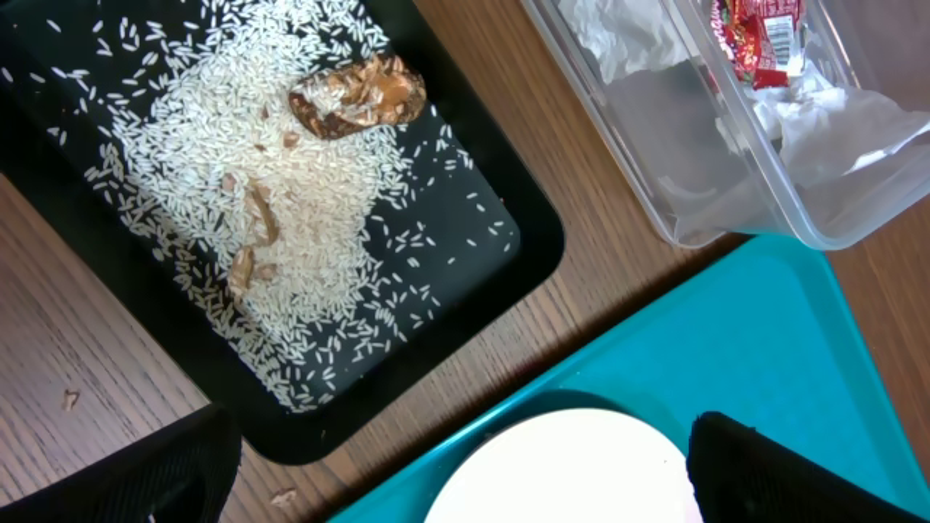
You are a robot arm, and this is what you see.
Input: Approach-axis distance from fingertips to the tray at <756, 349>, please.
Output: Roughly 19.2 centimeters.
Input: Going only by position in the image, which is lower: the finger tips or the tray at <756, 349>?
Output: The finger tips are lower in the image.
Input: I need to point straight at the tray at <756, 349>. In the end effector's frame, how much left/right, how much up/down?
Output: It's 19.8 centimeters right and 12.2 centimeters down in the gripper's frame.
